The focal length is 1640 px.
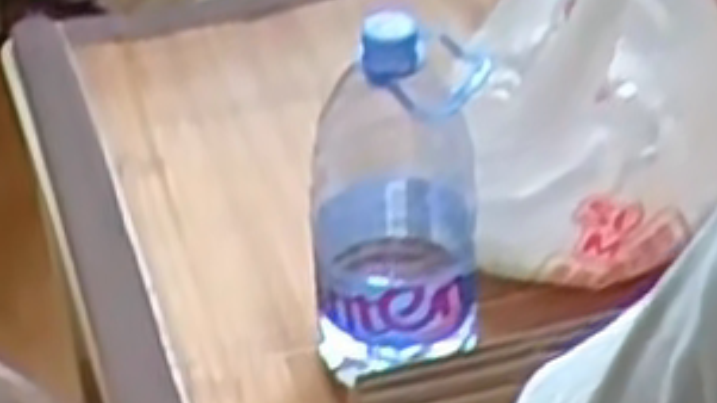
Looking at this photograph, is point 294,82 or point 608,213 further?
point 294,82

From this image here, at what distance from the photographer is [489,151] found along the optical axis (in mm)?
1110

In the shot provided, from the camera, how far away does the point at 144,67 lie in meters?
1.37

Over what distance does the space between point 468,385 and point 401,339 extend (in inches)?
7.49

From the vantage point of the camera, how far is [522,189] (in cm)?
109.9

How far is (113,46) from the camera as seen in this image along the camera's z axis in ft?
4.52

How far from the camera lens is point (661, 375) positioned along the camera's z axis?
371mm

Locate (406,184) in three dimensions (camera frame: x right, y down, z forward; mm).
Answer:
(31, -11, 1074)

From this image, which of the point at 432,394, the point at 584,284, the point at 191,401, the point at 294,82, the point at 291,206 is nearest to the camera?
the point at 432,394

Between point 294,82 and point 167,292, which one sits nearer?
point 167,292

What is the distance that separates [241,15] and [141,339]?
370mm

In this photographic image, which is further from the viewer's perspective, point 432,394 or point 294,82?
point 294,82

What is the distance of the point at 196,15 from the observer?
153.0 centimetres

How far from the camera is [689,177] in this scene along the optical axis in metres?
1.09

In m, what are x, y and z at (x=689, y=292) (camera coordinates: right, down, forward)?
(0.074, 0.020, 0.373)

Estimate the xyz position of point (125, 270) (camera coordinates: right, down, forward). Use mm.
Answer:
(-187, 55, 1301)

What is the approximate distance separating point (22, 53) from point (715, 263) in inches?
42.68

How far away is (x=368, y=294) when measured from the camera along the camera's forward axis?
101.1cm

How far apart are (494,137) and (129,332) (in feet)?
1.11

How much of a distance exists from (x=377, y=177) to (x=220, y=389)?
0.17 meters

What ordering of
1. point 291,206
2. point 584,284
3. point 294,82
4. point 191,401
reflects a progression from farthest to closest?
point 294,82
point 291,206
point 584,284
point 191,401

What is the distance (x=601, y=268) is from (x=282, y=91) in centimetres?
36.3

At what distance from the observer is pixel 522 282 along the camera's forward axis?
1125 mm
